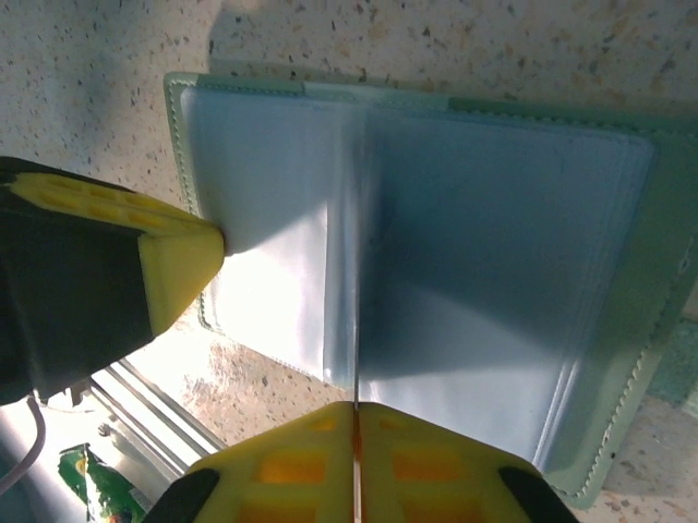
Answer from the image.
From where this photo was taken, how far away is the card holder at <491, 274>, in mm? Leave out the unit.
108

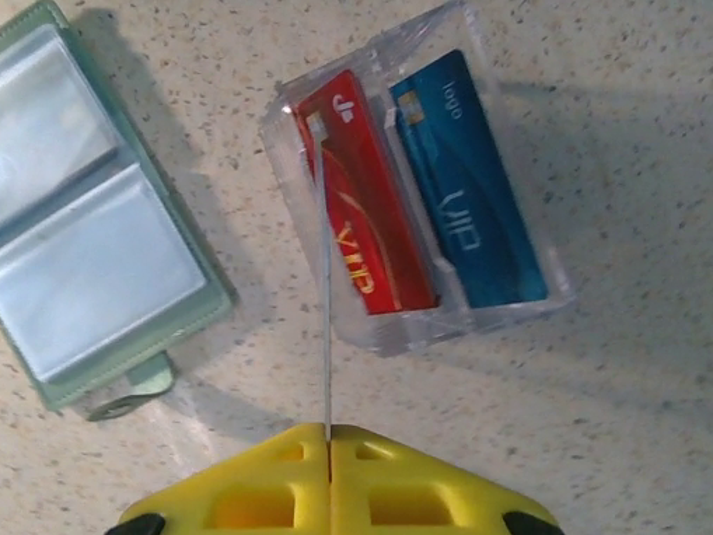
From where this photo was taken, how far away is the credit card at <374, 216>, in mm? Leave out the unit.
198

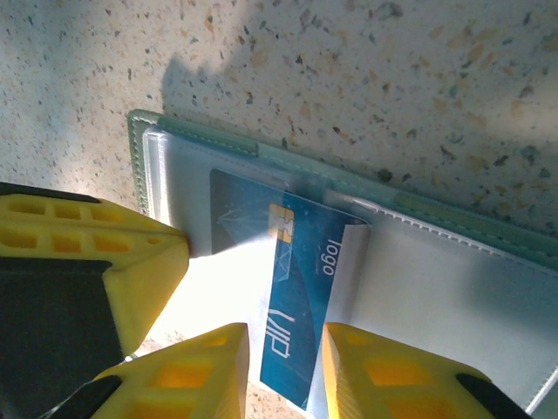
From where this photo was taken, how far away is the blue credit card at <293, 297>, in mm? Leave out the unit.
109

